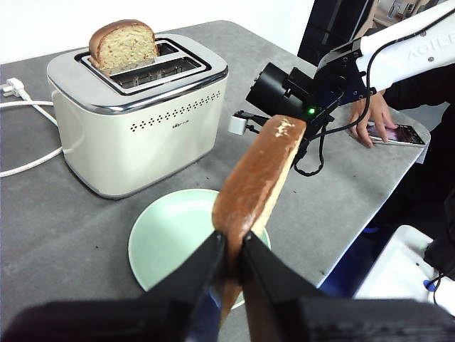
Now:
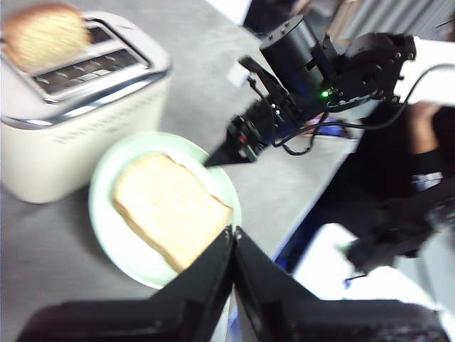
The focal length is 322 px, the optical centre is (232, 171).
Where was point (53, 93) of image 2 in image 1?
[127, 88]
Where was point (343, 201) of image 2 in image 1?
[419, 221]
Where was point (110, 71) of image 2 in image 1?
[175, 74]
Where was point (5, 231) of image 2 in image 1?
[84, 220]
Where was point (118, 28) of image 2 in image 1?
[180, 43]
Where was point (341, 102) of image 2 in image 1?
moved
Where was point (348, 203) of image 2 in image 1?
[425, 223]
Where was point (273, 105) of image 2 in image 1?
moved
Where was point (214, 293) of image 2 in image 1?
on the gripper
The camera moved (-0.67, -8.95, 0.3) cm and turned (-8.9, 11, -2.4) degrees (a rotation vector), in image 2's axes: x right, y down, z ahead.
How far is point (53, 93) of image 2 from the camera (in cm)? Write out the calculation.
Match in image 1: (127, 88)
Lens distortion: small
Corrected for the turn = (127, 88) rotated by (8.9, -11, 2.4) degrees = (49, 15)
Disparity in y = 15 - 93 = -78 px
Pixels from centre = 15 - 171 = -156 px
Depth = (focal length · move down - pixels from centre · move ahead) / disparity = (322 · (-8.95) - (-156) · 0.3) / (-78) = (-2881.9 - (-46.8)) / (-78) = -2835.1 / (-78) = 36.3 cm
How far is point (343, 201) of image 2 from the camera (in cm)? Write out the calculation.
Match in image 1: (419, 221)
Lens distortion: small
Corrected for the turn = (419, 221) rotated by (8.9, -11, 2.4) degrees = (341, 174)
Disparity in y = 174 - 201 = -27 px
Pixels from centre = 174 - 171 = 3 px
Depth = (focal length · move down - pixels from centre · move ahead) / disparity = (322 · (-8.95) - 3 · 0.3) / (-27) = (-2881.9 - 0.9) / (-27) = -2882.8 / (-27) = 106.8 cm
